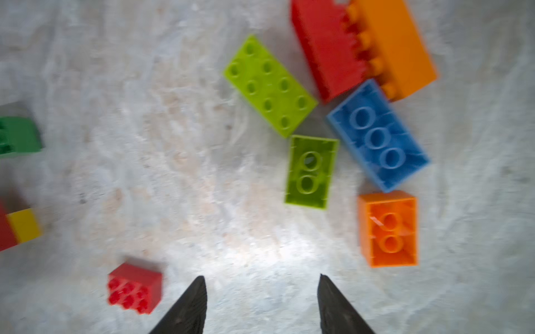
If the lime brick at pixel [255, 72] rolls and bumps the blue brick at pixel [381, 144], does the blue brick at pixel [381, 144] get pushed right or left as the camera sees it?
right
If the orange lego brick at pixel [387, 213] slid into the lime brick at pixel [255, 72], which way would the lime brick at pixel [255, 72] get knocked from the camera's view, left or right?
left
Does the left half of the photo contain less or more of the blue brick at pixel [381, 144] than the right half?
less
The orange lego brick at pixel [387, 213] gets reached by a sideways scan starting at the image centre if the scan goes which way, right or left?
right
